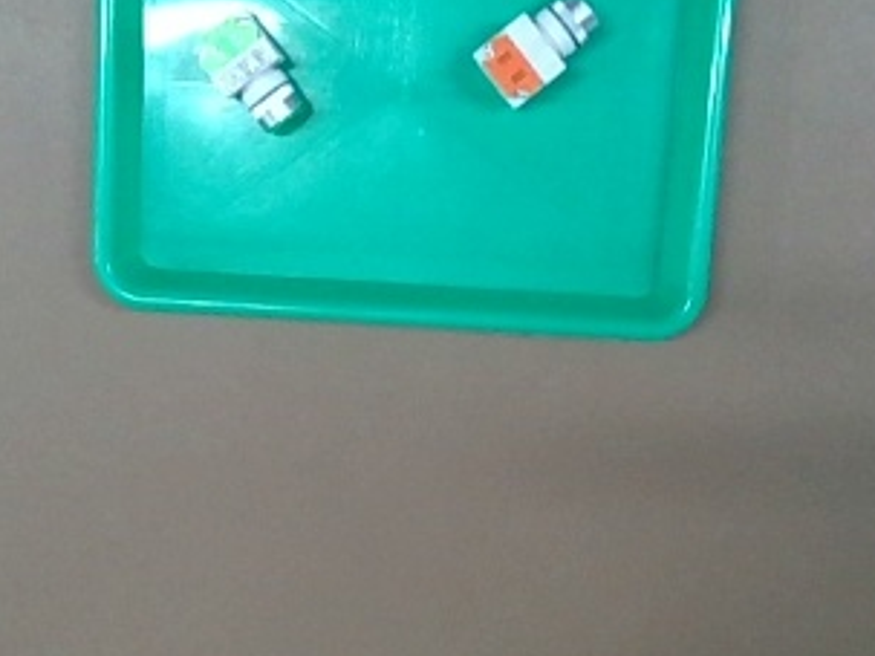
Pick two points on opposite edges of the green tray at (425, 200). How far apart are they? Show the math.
Actual size ≈ 33.8 cm
Edges: (98, 73), (724, 99)
Size in the image = sqrt((724 - 98)^2 + (99 - 73)^2) = 627 px
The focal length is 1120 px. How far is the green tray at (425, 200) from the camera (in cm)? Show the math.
Depth = focal length * actual size / size in the image = 1120 * 33.8 / 627 = 60.4 cm
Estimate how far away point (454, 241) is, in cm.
63.2
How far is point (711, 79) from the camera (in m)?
0.59
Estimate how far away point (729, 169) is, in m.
0.62
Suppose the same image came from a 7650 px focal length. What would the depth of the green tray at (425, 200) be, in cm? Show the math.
Depth = focal length * actual size / size in the image = 7650 * 33.8 / 627 = 412.4 cm
